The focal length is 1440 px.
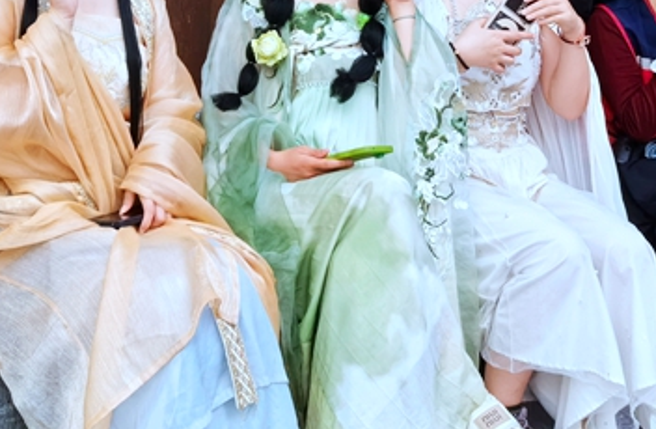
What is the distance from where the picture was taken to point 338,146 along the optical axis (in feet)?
11.6

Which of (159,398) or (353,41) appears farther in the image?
(353,41)

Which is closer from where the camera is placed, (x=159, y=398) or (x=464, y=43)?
(x=159, y=398)

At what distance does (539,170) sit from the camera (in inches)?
154

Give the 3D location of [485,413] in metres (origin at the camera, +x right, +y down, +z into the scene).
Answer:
(0.35, 0.45, 3.23)

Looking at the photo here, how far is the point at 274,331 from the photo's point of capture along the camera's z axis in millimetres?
3101

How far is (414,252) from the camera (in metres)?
3.19

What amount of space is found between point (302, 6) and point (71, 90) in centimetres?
71

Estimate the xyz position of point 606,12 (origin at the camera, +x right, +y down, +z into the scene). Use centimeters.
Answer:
(80, -58, 405)

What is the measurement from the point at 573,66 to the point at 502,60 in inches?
10.1

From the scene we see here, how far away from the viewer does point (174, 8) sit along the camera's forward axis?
15.6ft

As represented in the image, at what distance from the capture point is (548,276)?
138 inches

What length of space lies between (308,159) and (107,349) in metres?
0.77

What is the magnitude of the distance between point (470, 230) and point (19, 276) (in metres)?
1.11

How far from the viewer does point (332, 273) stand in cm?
322

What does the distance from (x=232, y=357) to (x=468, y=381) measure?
59cm

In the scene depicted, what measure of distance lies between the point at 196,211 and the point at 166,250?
0.75 ft

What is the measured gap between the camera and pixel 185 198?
3.17m

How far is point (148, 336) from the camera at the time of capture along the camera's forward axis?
2853mm

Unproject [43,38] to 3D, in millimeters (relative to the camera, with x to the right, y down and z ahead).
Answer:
(-598, -374, 3094)
